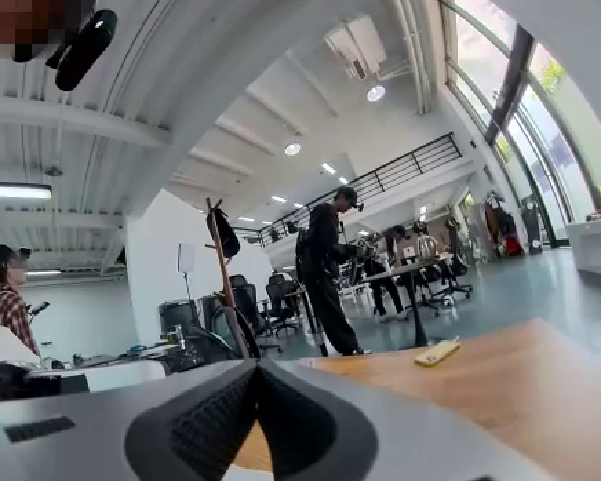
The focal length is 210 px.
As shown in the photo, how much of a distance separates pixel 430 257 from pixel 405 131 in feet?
16.761

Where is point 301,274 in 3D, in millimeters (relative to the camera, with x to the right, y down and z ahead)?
(11, 317, 1915)

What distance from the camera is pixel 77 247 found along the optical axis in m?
2.740

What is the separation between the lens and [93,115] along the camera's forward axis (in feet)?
3.547

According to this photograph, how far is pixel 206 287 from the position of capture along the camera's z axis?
137.78 inches

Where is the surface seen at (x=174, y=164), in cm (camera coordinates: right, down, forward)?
(-133.4, -86.3, 194.6)

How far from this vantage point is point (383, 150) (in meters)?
5.569

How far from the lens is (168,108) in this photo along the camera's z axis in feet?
5.057

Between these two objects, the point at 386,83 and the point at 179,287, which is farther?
the point at 386,83

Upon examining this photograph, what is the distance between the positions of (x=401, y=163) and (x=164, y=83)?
5.621 metres

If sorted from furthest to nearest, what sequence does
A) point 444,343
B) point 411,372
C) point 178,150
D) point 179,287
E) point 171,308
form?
point 179,287
point 171,308
point 178,150
point 444,343
point 411,372

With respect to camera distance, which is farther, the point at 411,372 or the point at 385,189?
the point at 385,189

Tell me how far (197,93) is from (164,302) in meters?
2.862

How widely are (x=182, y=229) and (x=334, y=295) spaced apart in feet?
10.323

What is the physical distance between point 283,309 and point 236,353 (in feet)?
10.002

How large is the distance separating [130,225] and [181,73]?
7.874ft

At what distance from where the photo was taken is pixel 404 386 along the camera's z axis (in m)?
0.487

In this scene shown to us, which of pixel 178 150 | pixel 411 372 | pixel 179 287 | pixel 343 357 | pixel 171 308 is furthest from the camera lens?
pixel 179 287

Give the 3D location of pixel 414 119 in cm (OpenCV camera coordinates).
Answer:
(310.0, -319.9, 502.9)

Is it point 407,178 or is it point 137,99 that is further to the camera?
point 407,178

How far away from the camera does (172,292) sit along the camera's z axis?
288.3cm

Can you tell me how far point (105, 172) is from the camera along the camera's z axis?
1771mm

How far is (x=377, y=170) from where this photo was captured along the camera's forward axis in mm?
5694
